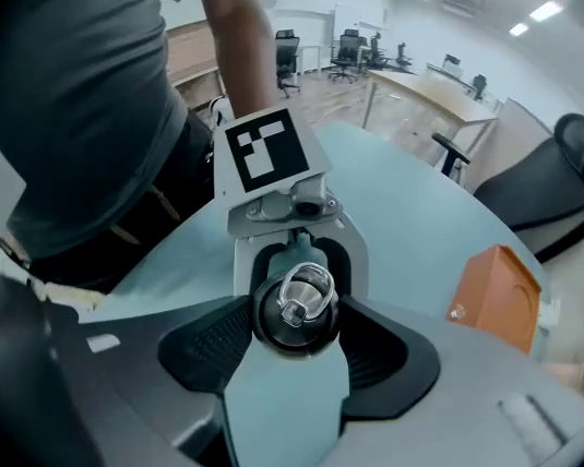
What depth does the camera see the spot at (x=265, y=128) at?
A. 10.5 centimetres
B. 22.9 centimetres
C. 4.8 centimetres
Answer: A
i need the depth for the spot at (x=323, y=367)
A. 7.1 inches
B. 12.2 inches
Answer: A
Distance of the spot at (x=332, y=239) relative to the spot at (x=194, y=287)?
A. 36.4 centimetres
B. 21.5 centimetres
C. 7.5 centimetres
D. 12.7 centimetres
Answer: B
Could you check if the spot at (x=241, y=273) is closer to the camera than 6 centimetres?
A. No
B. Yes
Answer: A
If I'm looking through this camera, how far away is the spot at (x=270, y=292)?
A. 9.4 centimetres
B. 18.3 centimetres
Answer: A
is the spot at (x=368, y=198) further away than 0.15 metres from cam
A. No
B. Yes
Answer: B
